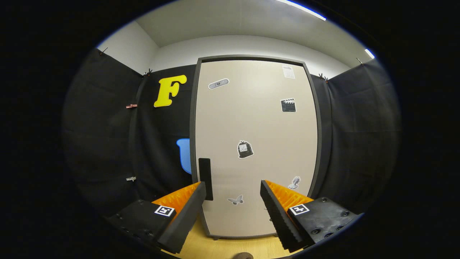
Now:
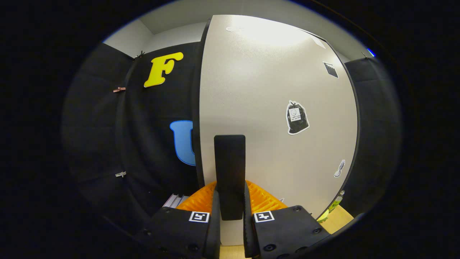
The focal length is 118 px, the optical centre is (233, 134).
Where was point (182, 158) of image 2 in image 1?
[186, 169]
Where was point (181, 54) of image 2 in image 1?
[184, 77]
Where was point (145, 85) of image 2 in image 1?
[155, 105]
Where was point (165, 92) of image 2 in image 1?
[172, 114]
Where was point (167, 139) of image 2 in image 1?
[174, 153]
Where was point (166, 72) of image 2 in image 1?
[173, 94]
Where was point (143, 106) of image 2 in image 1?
[154, 124]
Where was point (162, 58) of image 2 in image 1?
[168, 80]
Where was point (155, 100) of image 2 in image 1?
[164, 120]
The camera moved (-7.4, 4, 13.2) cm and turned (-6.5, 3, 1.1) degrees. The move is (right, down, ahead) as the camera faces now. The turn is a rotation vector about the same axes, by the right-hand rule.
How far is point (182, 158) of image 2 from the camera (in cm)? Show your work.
Match in image 1: (186, 169)
Lens distortion: too large to triangulate
Estimated depth ≈ 54.8 cm
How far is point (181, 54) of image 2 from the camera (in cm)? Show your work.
Match in image 1: (184, 77)
Lens distortion: too large to triangulate
Estimated depth ≈ 54.4 cm
